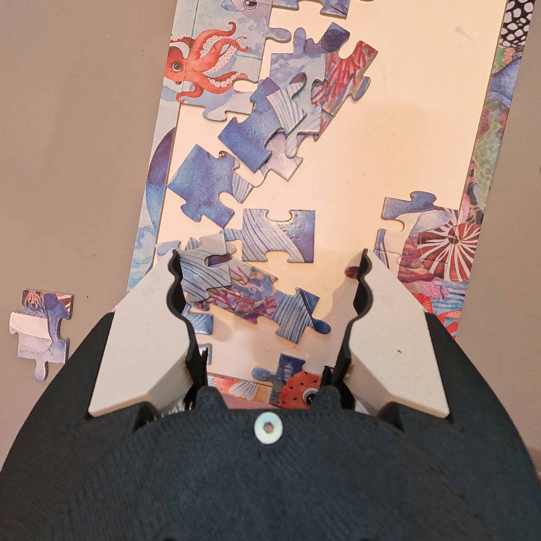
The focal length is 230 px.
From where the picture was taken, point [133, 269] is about 150 mm away.
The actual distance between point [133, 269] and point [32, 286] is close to 71 mm.
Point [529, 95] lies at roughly 141 mm from the camera.
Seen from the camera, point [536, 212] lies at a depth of 143 mm.
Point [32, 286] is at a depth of 153 mm.
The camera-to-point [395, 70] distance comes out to 143 mm.
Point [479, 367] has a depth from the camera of 147 mm.
